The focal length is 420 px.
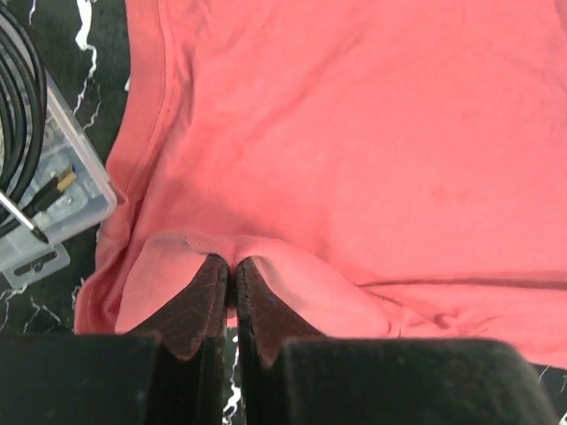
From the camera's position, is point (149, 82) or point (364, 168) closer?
point (149, 82)

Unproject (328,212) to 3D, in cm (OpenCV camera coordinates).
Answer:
(3.2, 0.0, 31.3)

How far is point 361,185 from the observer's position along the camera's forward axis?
31.3cm

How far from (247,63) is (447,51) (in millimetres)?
138

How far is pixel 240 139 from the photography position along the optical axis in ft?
0.92

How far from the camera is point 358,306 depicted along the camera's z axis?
0.30 meters

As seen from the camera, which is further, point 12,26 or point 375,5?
point 375,5

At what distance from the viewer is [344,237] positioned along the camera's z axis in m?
0.32

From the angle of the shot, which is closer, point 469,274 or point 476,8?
point 476,8

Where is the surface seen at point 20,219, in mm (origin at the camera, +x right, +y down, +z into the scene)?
(-142, 4, 210)

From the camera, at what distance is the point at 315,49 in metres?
0.27

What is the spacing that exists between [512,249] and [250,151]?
0.766 feet

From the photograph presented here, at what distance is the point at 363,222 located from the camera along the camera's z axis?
323mm

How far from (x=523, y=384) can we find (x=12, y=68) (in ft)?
0.79

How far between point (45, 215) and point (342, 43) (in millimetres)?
215

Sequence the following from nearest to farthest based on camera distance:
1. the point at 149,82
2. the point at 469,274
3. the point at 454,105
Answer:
the point at 149,82
the point at 454,105
the point at 469,274

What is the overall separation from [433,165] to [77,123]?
24.9 cm

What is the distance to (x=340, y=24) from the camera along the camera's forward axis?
0.894 ft

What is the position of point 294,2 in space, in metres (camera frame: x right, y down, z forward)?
(0.006, -0.132, 0.261)

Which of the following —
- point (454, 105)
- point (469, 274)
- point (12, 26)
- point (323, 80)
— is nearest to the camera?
point (12, 26)

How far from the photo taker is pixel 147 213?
274 mm

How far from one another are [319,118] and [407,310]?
0.17 m

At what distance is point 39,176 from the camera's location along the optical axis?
0.725ft
